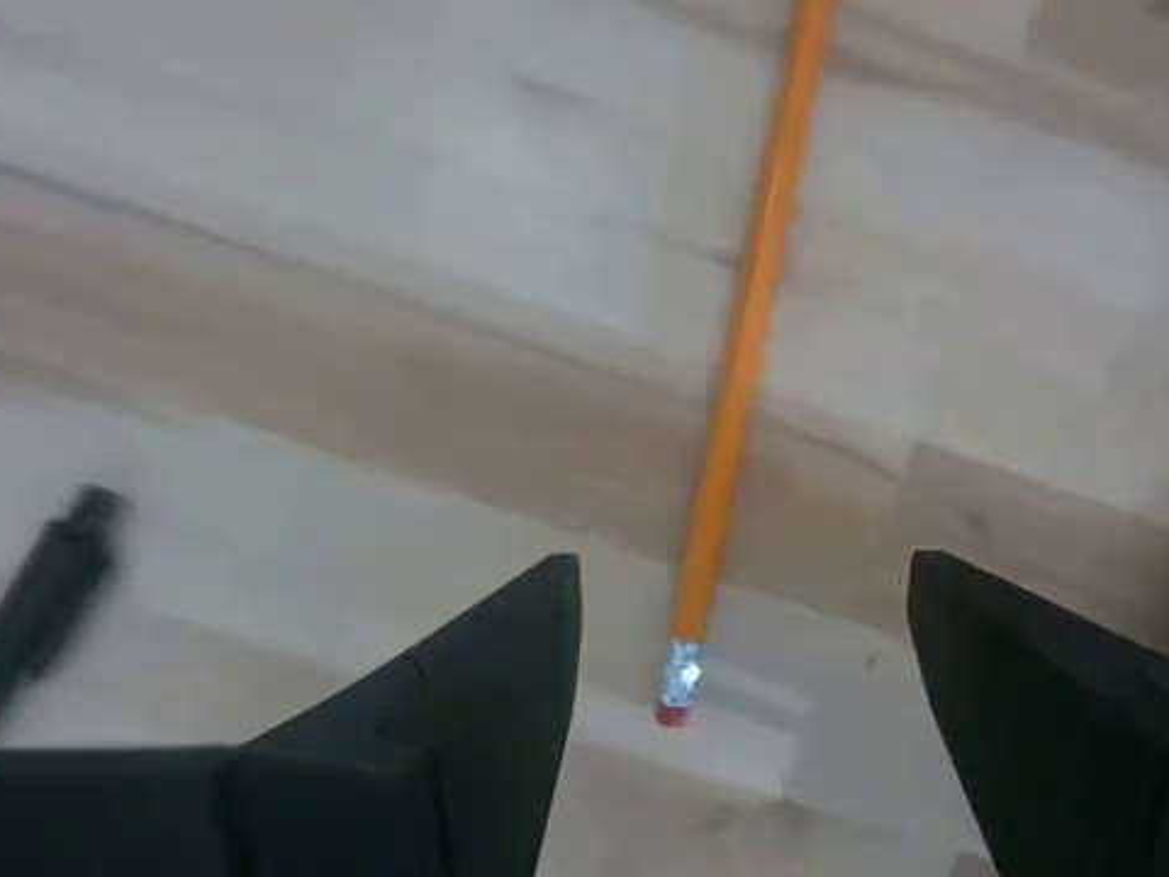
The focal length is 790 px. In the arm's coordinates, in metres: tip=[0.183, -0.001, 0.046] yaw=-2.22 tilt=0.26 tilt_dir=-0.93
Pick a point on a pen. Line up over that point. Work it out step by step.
Pen: at (10, 617)
Spot straight below the gripper: (698, 499)
Offset right in the picture ≈ -0.139 m
Offset up in the picture ≈ -0.022 m
Picture right, in the arm's axes = (cos(yaw), sin(yaw)) = (cos(-2.22), sin(-2.22)) = (-0.605, -0.797)
Picture up, in the arm's axes = (-sin(yaw), cos(yaw)) = (0.797, -0.605)
Move = offset right * picture right + offset up * picture up = -0.139 * (-0.605, -0.797) + (-0.022) * (0.797, -0.605) = (0.067, 0.124) m
Target = tip + move = (0.183, -0.001) + (0.067, 0.124) = (0.250, 0.123) m
Distance to move = sqrt(0.067^2 + 0.124^2) = 0.141 m
Already lined up (within 0.02 m)? 0.141 >= 0.02, so no
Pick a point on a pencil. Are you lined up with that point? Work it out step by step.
Pencil: at (739, 386)
Spot straight below the gripper: (698, 499)
Offset right in the picture ≈ 0.009 m
Offset up in the picture ≈ 0.024 m
Picture right, in the arm's axes = (cos(yaw), sin(yaw)) = (cos(-2.22), sin(-2.22)) = (-0.605, -0.797)
Picture up, in the arm's axes = (-sin(yaw), cos(yaw)) = (0.797, -0.605)
Move = offset right * picture right + offset up * picture up = 0.009 * (-0.605, -0.797) + 0.024 * (0.797, -0.605) = (0.014, -0.022) m
Target = tip + move = (0.183, -0.001) + (0.014, -0.022) = (0.197, -0.023) m
Distance to move = sqrt(0.014^2 + (-0.022)^2) = 0.026 m
Lined up (within 0.02 m)? 0.026 >= 0.02, so no
